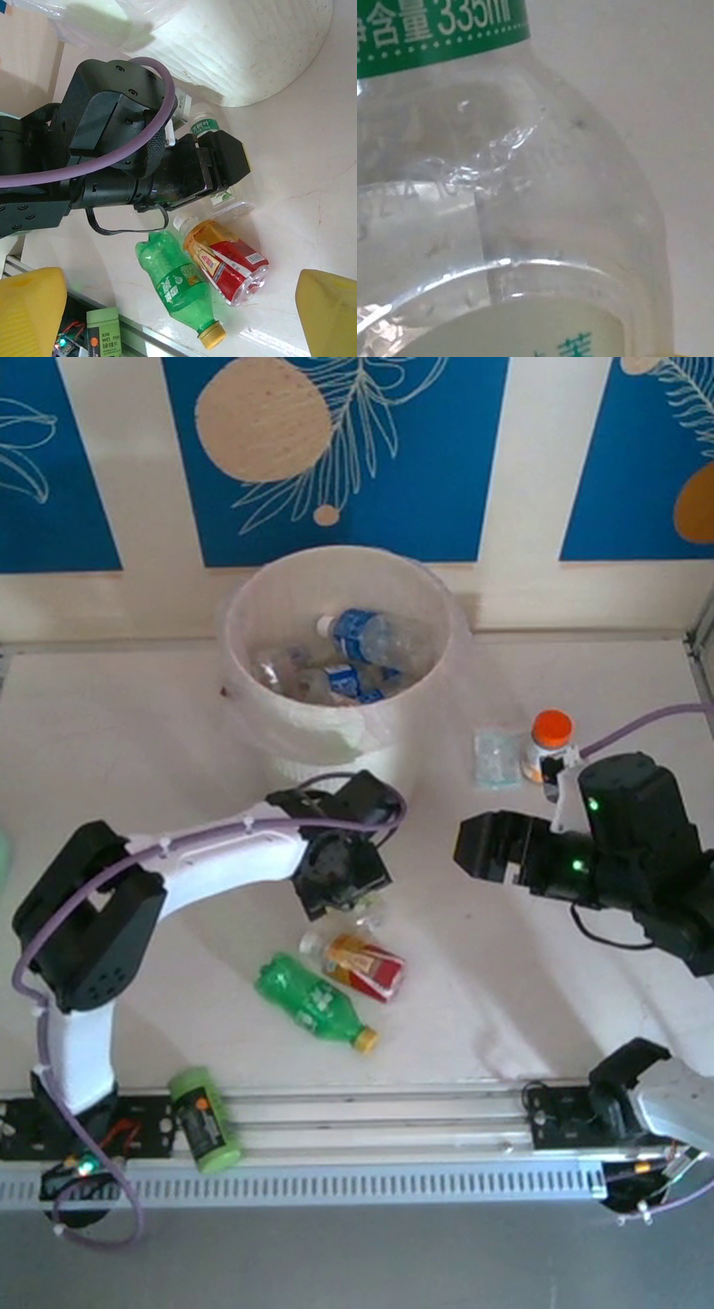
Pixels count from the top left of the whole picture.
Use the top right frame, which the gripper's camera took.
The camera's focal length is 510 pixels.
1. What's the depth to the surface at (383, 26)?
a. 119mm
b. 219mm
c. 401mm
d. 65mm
d
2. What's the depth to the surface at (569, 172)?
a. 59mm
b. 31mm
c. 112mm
c
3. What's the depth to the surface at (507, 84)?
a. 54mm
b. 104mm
b
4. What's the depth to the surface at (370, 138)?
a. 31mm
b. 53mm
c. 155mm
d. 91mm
d
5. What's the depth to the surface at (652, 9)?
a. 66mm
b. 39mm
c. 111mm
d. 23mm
c
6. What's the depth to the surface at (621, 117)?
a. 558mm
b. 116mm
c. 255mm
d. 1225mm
b
